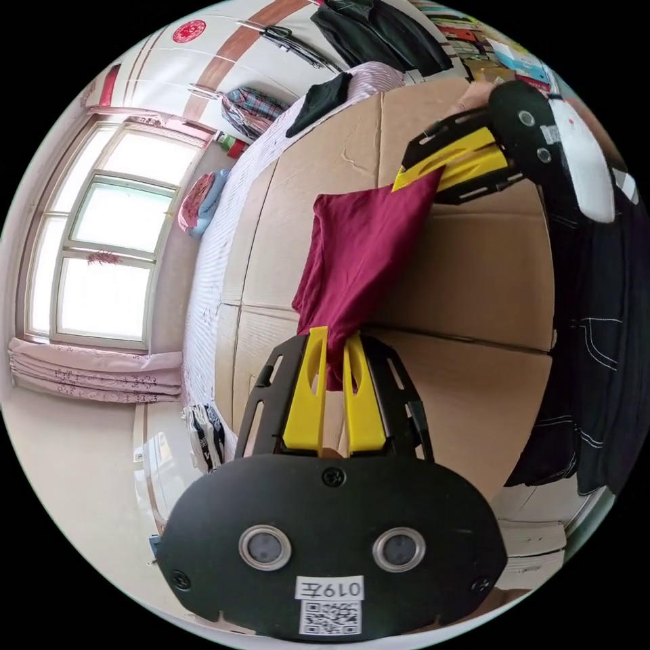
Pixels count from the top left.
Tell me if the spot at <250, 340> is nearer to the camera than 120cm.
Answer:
Yes.
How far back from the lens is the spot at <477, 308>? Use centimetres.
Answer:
The spot at <477, 308> lies at roughly 19.9cm from the camera.
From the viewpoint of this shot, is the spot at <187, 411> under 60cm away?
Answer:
No.
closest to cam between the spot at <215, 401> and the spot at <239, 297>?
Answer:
In this photo, of the spot at <215, 401> and the spot at <239, 297>, the one closer to the camera is the spot at <239, 297>.
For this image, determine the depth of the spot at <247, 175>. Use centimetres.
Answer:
The picture puts the spot at <247, 175> at a depth of 101.9cm.
